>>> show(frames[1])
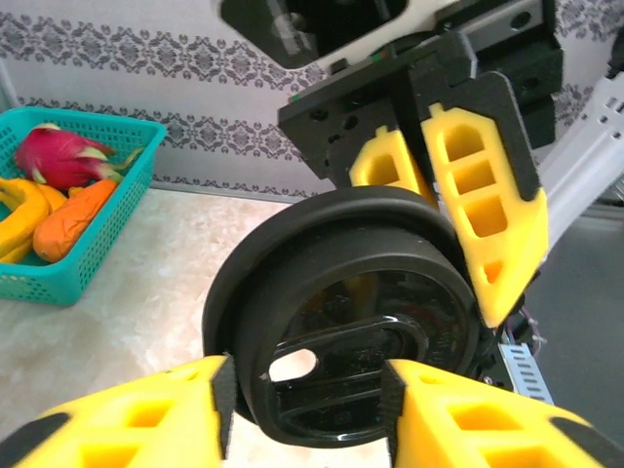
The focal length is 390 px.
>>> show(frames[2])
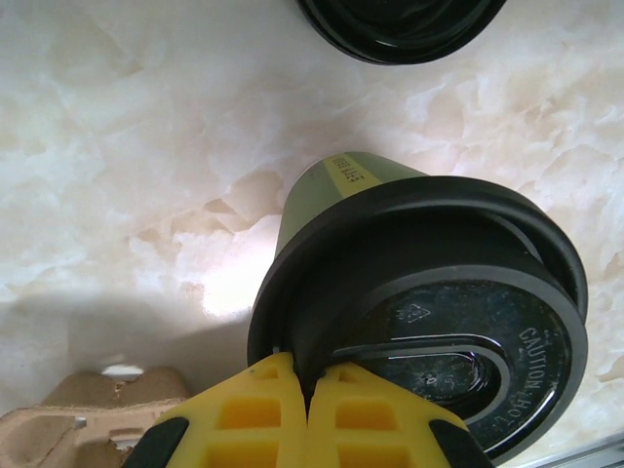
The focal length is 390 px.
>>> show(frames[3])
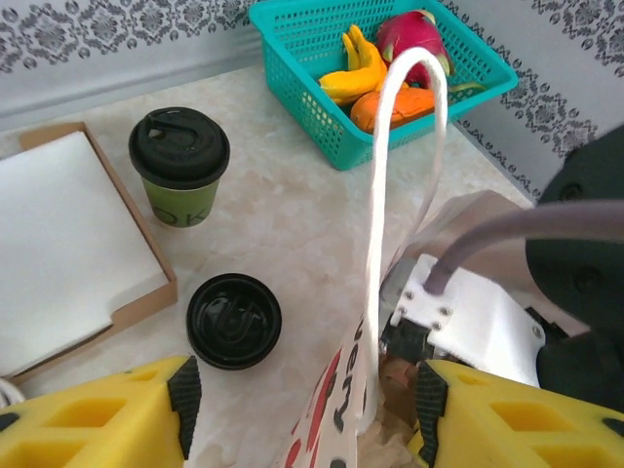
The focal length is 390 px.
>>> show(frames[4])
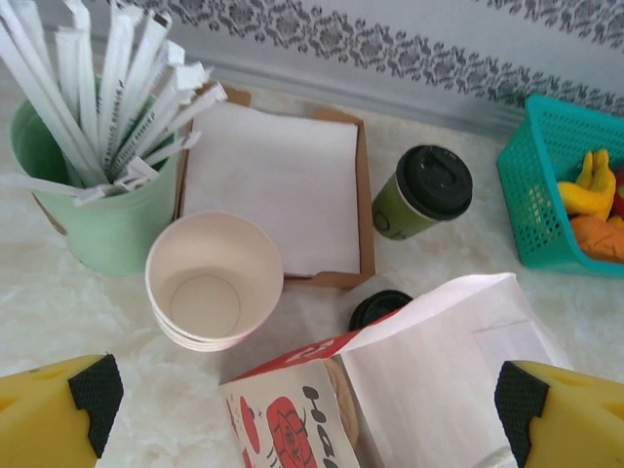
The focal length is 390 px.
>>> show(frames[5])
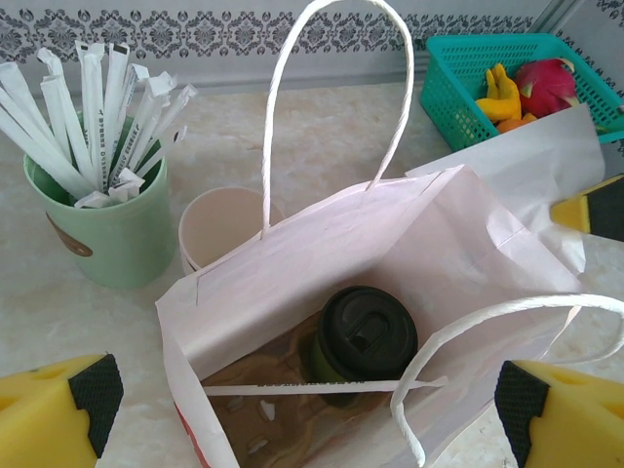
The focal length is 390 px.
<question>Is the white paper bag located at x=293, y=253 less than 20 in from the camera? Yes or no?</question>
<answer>yes</answer>
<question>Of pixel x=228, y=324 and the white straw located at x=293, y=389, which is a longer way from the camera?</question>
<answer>the white straw located at x=293, y=389</answer>
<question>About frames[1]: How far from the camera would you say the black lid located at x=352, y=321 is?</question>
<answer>4.3 in</answer>
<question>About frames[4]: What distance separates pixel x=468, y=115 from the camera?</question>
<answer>25.7 in</answer>
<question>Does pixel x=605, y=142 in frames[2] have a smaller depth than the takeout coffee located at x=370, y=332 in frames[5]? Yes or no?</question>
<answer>yes</answer>
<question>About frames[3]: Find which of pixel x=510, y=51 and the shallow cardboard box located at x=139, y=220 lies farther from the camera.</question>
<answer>pixel x=510, y=51</answer>
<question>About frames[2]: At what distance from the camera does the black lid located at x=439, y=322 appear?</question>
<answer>3.4 in</answer>
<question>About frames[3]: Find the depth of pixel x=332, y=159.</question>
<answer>20.6 in</answer>
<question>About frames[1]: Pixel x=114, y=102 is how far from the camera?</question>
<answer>26.2 in</answer>
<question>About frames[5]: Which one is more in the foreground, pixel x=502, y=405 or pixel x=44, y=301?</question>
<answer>pixel x=502, y=405</answer>
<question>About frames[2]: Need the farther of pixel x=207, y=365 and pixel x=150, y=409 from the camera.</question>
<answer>pixel x=207, y=365</answer>
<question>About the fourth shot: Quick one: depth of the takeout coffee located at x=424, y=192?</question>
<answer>15.1 in</answer>
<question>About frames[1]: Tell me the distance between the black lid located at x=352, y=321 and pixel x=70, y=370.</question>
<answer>17.2 in</answer>
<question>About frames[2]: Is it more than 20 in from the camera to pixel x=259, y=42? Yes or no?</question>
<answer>no</answer>
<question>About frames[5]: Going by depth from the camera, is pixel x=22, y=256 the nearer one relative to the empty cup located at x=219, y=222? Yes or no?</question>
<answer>no</answer>
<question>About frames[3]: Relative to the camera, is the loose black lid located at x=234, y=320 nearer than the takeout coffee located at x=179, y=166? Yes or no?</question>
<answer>no</answer>
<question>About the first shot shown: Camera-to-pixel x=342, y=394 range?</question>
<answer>4.6 in</answer>
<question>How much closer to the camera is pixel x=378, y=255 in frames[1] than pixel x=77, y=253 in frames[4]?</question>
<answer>10.0 in</answer>
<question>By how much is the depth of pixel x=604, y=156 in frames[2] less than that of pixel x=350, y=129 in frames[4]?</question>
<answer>10.7 in</answer>
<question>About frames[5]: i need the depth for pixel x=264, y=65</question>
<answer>24.8 in</answer>
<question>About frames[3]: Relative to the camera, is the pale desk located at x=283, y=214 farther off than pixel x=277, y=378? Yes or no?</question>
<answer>yes</answer>
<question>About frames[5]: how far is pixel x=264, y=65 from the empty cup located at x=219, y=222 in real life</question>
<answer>15.3 in</answer>
